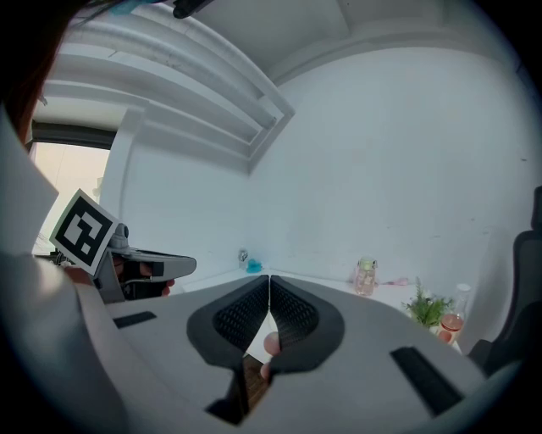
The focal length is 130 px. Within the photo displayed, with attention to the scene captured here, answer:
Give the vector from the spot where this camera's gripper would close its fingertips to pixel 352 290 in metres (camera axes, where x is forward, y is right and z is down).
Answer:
(0.430, 0.420, 0.341)

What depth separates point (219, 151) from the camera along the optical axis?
94.8 centimetres

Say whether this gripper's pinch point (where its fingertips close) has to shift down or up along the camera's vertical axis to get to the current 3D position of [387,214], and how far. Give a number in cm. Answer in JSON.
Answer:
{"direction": "up", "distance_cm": 5.1}

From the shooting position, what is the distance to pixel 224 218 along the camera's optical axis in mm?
942

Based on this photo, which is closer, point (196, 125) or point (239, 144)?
point (196, 125)

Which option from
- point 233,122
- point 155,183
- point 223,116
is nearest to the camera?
point 155,183

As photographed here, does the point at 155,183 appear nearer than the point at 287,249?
Yes

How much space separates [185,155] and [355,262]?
1262 mm

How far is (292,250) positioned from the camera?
871 mm

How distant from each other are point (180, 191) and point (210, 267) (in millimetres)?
546

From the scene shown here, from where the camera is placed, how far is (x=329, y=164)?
0.738m

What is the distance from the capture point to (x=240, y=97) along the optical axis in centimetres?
70.8

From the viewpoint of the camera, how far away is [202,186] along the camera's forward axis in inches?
32.50

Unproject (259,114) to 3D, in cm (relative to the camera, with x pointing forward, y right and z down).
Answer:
(89.7, -10.3, -81.0)

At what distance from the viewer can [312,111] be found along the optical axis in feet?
2.627

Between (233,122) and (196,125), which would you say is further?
(233,122)

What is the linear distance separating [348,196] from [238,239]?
0.850 meters

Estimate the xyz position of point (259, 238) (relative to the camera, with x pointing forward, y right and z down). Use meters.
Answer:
(1.059, -0.106, 0.210)

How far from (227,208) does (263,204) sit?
11.53 inches

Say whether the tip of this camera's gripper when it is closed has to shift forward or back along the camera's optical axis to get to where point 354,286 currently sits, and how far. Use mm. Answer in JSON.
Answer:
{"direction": "forward", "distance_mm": 457}

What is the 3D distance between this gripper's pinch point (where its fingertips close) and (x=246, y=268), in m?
0.946

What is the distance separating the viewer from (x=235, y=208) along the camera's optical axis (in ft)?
3.356

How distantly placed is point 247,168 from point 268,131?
38.9 cm

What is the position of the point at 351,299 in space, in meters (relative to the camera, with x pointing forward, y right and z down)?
(0.064, 0.050, 0.054)

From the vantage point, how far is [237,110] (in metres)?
0.874

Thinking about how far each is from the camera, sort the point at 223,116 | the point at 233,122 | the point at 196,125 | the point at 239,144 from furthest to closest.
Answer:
the point at 239,144 > the point at 233,122 > the point at 223,116 > the point at 196,125

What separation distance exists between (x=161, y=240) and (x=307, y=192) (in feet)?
3.093
